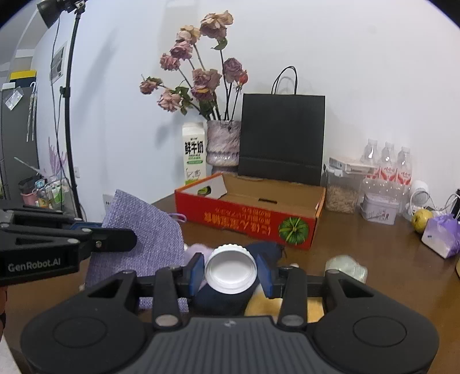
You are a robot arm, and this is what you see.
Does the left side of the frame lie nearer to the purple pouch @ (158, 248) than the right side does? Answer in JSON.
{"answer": "yes"}
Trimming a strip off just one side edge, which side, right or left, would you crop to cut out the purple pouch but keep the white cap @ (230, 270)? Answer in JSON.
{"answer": "left"}
